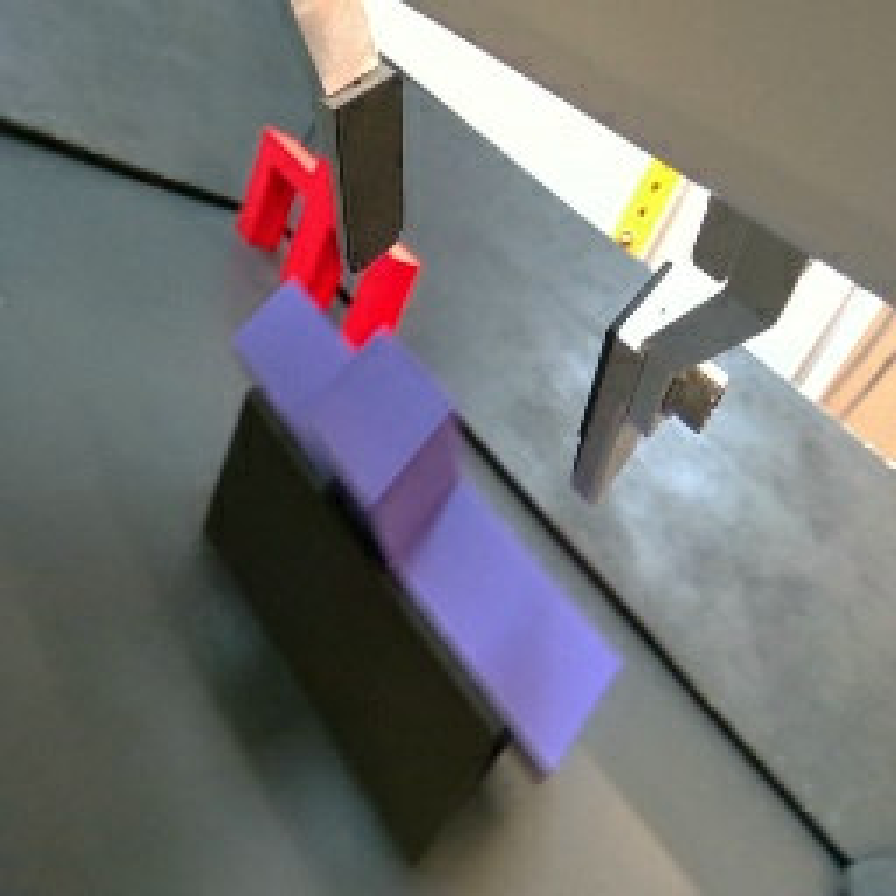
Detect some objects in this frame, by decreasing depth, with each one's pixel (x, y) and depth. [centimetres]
yellow perforated strip: [656, 187]; 51.2 cm
red plastic block: [281, 173]; 41.8 cm
purple plastic block: [288, 348]; 19.9 cm
black rectangular block: [383, 687]; 16.6 cm
purple plastic block: [537, 659]; 15.4 cm
purple plastic block: [383, 428]; 14.5 cm
black rectangular block: [362, 124]; 13.8 cm

